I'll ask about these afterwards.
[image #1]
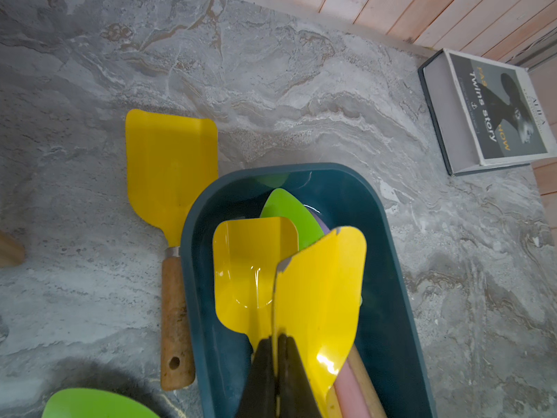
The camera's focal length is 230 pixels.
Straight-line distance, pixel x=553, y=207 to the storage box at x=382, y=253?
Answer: ~0.556 meters
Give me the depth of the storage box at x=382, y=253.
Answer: ~0.200 meters
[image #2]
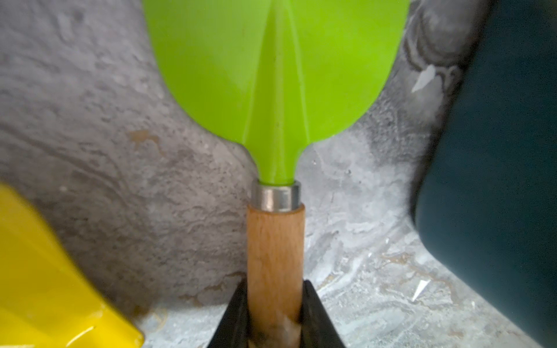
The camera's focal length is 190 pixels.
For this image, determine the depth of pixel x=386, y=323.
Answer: ~0.140 meters
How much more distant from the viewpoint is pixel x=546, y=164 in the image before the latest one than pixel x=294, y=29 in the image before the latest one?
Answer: ~0.204 meters
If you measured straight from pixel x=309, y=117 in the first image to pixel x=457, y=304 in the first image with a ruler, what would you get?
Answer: ~0.295 meters
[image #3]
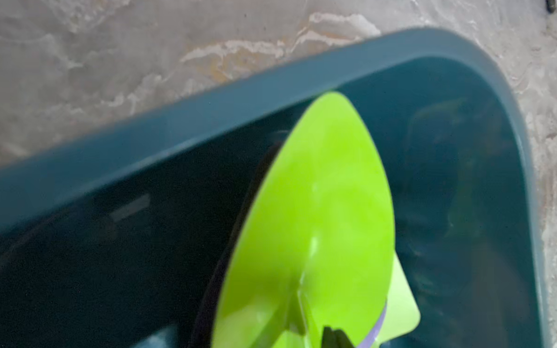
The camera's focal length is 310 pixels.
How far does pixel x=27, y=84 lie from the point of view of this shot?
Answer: ~0.081 meters
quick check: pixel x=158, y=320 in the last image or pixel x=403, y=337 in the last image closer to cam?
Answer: Pixel x=158, y=320 in the last image
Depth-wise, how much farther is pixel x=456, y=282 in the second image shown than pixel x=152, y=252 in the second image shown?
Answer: ~0.073 meters
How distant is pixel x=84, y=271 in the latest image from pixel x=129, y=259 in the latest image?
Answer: ~0.012 meters
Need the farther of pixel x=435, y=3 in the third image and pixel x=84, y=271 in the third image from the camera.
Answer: Pixel x=435, y=3 in the third image
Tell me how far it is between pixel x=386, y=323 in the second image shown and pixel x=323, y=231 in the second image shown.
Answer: ~0.103 meters
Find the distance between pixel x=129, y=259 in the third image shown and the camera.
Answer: ~0.097 meters
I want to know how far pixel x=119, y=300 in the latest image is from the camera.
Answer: ~0.097 meters
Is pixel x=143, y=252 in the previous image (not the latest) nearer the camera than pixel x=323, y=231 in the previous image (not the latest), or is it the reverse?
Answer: Pixel x=143, y=252 in the previous image (not the latest)
